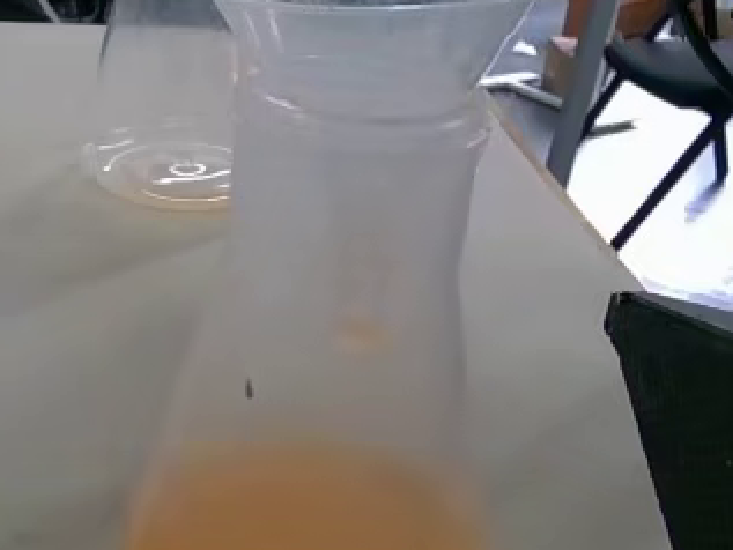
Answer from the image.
measured depth of the spot at x=671, y=361	9.3cm.
camera range to the spot at x=708, y=357	8.7cm.
sensor-to-spot at x=588, y=285 distance	39.8cm.
viewer distance to the spot at x=10, y=234	37.1cm.
Euclidean distance the spot at x=24, y=292 to the spot at x=708, y=357	29.2cm.
